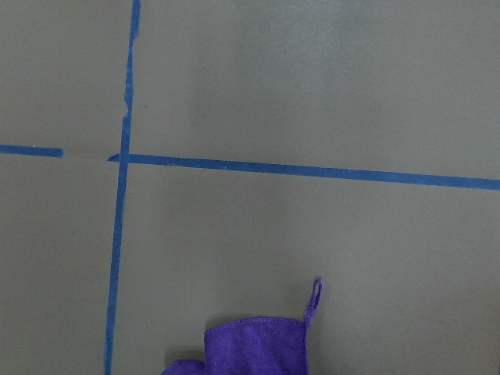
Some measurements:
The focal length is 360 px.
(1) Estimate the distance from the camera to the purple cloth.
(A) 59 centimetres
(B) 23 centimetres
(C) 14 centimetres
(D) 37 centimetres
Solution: (D) 37 centimetres
